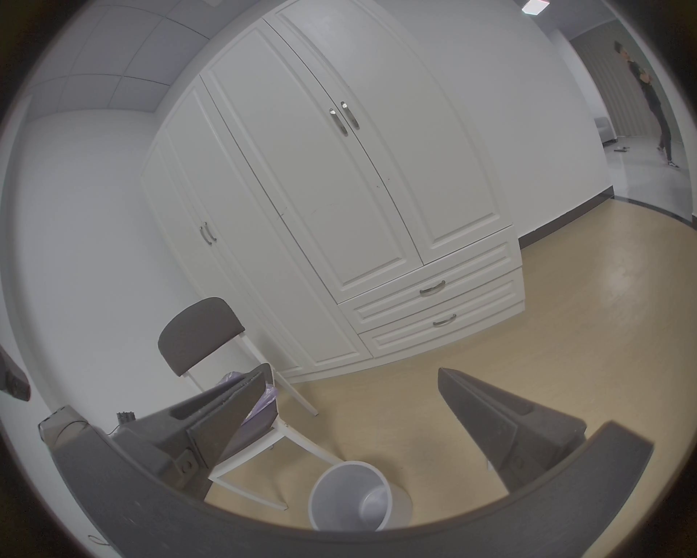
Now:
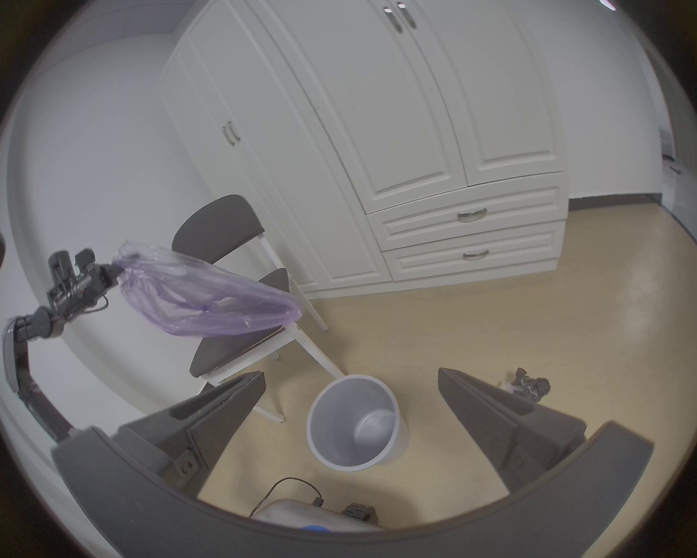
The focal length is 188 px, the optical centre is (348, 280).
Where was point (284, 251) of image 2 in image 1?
[266, 341]
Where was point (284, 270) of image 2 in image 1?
[267, 365]
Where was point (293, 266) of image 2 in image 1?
[277, 354]
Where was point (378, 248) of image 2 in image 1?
[354, 331]
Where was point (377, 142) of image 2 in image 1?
[337, 241]
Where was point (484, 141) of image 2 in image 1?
[430, 223]
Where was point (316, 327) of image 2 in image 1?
[306, 412]
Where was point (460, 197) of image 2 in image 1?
[418, 276]
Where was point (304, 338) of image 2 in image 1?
[294, 433]
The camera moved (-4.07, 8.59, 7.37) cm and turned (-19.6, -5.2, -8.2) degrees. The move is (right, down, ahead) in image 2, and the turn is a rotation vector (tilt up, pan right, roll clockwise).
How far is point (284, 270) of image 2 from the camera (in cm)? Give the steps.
Match in image 1: (267, 365)
Lens distortion: too large to triangulate
Depth by eye ≈ 70.2 cm
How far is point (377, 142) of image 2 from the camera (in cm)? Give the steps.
Match in image 1: (337, 241)
Lens distortion: too large to triangulate
Depth by eye ≈ 54.6 cm
